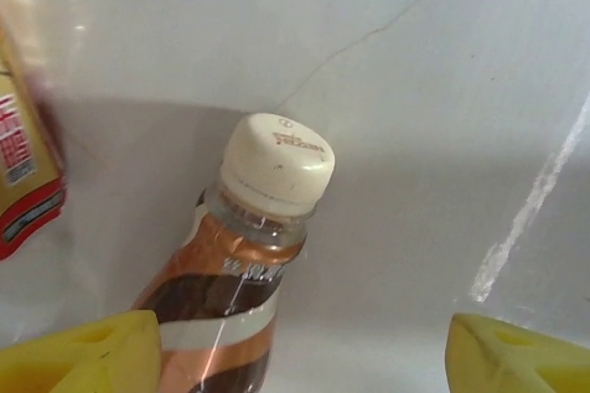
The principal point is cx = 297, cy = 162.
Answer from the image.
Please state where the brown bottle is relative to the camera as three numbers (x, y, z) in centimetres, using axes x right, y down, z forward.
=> (-2.1, 3.3, 14.5)
